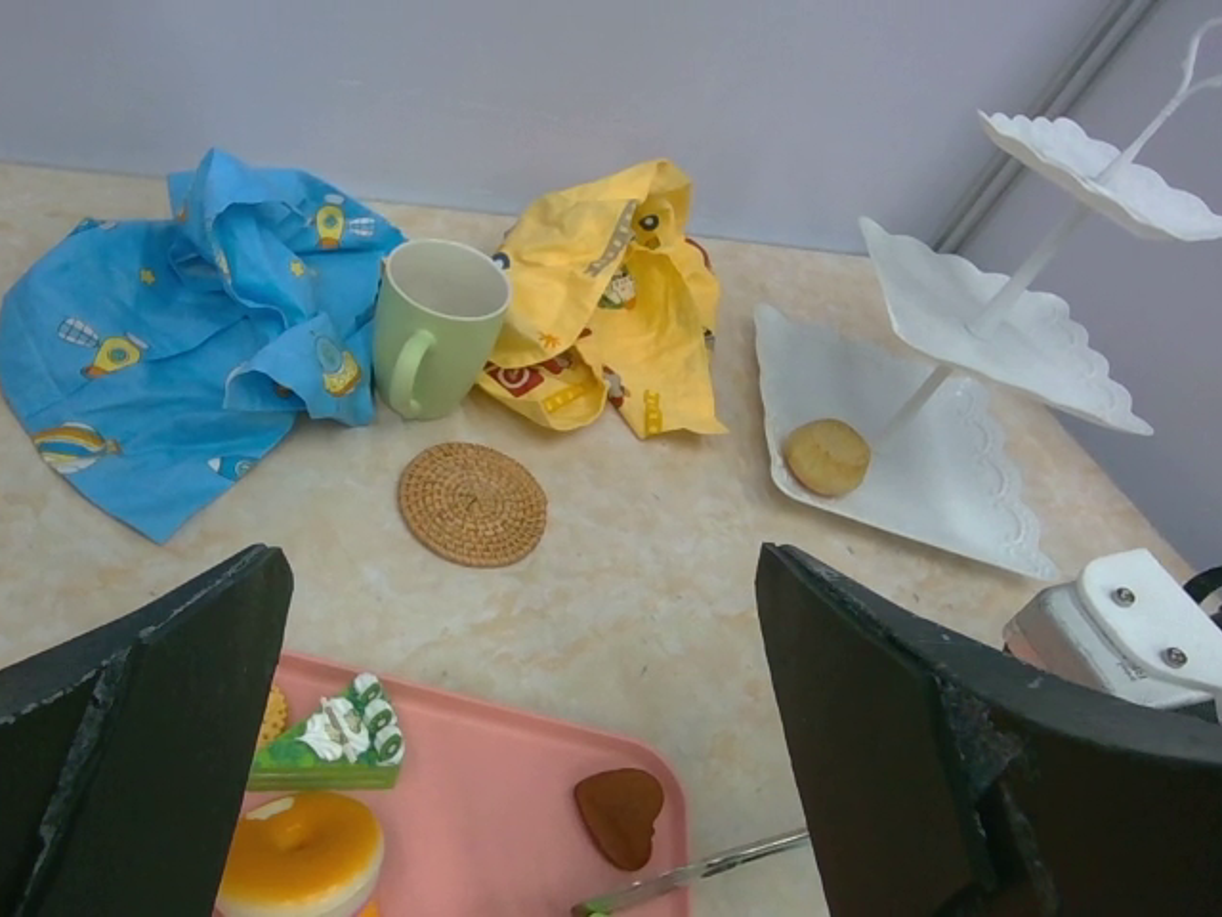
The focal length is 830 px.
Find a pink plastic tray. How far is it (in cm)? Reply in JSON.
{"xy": [491, 851], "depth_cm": 39.3}
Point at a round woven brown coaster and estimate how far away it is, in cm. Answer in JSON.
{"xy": [468, 495], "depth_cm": 53.5}
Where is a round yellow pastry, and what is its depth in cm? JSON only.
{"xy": [823, 449], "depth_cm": 62.4}
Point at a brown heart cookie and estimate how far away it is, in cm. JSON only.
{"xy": [615, 793], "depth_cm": 42.0}
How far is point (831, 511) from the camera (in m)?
0.608
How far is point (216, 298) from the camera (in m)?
0.551
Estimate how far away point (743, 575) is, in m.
0.566
